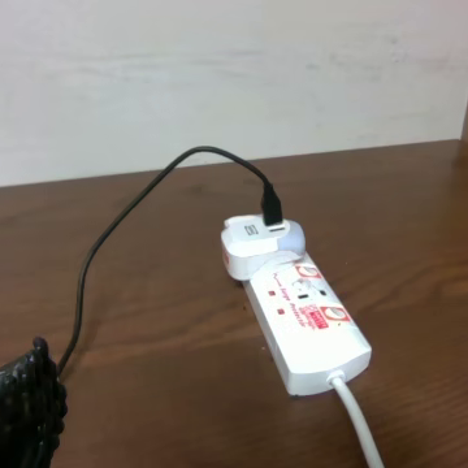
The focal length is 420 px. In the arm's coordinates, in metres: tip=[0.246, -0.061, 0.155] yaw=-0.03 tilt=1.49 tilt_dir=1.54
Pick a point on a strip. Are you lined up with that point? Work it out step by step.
Strip: at (302, 319)
Going straight down, the gripper lands: below the picture
Offset right in the picture ≈ 0.028 m
Offset up in the picture ≈ 0.174 m
Picture right, in the arm's axes = (cos(yaw), sin(yaw)) = (cos(-0.03), sin(-0.03)) = (1.000, -0.030)
Picture up, in the arm's axes = (-sin(yaw), cos(yaw)) = (0.030, 1.000)
Move = offset right * picture right + offset up * picture up = 0.028 * (1.000, -0.030) + 0.174 * (0.030, 1.000) = (0.033, 0.173) m
Target = tip + move = (0.246, -0.061) + (0.033, 0.173) = (0.279, 0.112) m
Length of the move = sqrt(0.033^2 + 0.173^2) = 0.176 m
Lined up (within 0.02 m)? 0.176 >= 0.02, so no
